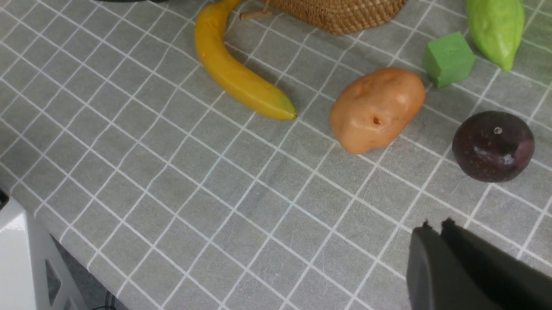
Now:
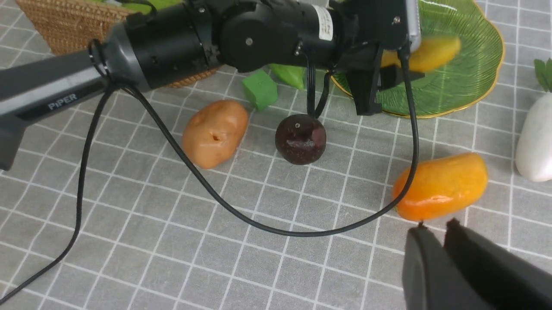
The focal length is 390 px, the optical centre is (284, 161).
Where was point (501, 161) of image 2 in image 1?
out of view
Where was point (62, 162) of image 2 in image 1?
[195, 99]
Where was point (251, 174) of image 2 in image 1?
[406, 172]
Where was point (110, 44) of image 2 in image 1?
moved
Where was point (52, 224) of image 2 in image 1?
[173, 168]
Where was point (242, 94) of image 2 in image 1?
[419, 59]
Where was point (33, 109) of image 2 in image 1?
moved
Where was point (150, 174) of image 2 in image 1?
[284, 139]
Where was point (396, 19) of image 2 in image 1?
moved
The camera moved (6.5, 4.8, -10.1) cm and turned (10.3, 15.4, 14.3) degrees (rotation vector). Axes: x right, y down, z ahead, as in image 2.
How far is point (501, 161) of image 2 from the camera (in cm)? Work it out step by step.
Match in image 1: out of view, so can't triangulate
Estimated depth ≈ 49.2 cm
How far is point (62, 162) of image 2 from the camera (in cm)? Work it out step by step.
Match in image 1: (195, 99)
Lens distortion: small
With the camera's turn undone = (195, 99) rotated by (-10.3, -15.4, -14.3) degrees = (71, 207)
Shift in y = 207 − 162 = 45 px
Pixels from centre = 207 − 161 = 46 px
Depth = (focal length × move down − pixels from centre × move ahead) / shift = (390 × 4.8 − 46 × (-10.1)) / 45 = (1872 − (-464.6)) / 45 = 2336.6 / 45 = 51.9 cm
